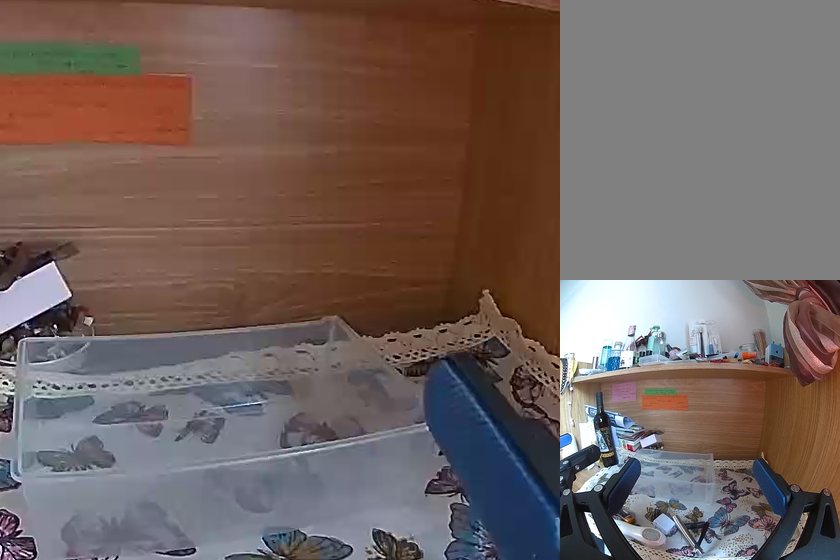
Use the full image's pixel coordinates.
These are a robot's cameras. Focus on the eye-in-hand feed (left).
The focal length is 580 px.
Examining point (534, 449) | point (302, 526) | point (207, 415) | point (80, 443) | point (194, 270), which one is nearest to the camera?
point (534, 449)

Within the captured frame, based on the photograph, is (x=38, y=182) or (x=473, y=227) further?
(x=473, y=227)

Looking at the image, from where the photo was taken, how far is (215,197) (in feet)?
1.77

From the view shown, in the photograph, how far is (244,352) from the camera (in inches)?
18.72

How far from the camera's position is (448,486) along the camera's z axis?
391 millimetres

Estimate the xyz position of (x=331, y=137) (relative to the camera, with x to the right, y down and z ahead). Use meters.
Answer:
(0.052, -0.139, 0.557)

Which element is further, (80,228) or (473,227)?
(473,227)

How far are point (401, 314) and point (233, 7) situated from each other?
38.9 centimetres

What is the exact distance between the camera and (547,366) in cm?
50.5

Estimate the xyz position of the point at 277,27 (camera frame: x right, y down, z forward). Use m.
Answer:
(0.002, -0.232, 0.497)

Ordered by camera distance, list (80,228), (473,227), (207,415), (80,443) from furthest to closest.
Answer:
(473,227) > (80,228) > (207,415) > (80,443)

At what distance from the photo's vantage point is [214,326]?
58.6 centimetres

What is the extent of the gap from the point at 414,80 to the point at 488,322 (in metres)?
0.27

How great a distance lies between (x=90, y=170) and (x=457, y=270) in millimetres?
420

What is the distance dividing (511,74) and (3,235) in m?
0.52

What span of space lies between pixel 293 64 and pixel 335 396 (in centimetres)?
30.8

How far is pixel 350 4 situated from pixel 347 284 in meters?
0.30

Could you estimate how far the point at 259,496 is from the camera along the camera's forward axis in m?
0.32

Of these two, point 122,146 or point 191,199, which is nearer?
point 122,146

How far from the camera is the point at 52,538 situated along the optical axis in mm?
281

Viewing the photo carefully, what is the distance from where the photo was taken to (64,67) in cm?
44.4

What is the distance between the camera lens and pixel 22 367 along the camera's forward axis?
35.2cm

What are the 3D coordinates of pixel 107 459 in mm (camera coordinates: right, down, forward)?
(-118, 132, 385)
